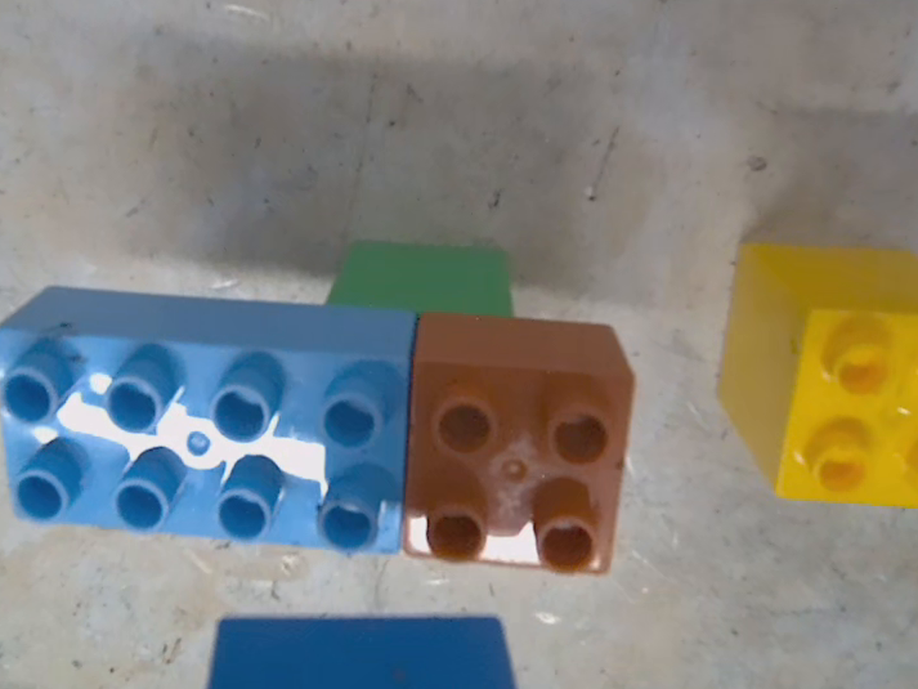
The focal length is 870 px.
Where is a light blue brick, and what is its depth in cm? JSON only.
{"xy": [218, 420], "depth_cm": 13.0}
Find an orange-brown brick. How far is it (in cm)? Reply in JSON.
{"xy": [518, 388], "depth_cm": 12.8}
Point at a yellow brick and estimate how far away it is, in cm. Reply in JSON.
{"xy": [869, 350], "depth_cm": 13.6}
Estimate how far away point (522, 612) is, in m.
0.205
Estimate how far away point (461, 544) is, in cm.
13.3
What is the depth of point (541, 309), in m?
0.182
